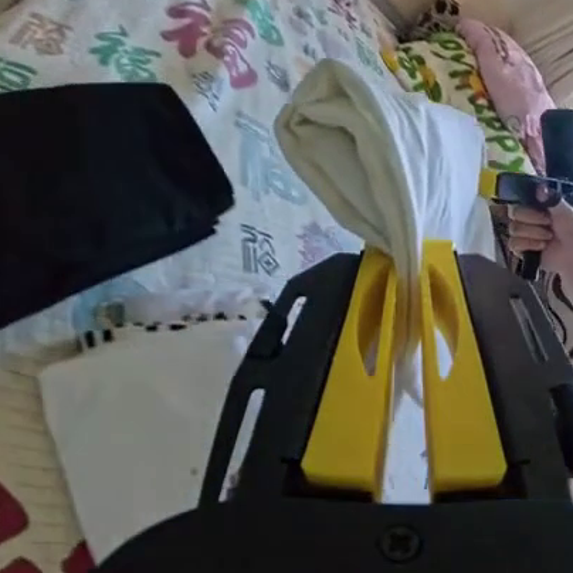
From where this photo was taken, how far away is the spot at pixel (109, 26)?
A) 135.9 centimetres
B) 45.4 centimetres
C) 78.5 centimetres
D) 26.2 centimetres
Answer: B
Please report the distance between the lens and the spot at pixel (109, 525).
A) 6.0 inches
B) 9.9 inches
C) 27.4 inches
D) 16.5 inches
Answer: B
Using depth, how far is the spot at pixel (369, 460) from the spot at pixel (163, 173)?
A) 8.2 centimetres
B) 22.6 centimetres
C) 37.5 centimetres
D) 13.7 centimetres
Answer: C
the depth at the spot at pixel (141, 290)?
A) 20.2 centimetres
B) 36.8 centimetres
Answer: B
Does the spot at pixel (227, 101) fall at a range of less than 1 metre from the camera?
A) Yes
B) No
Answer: A
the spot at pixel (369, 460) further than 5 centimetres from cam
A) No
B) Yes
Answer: B
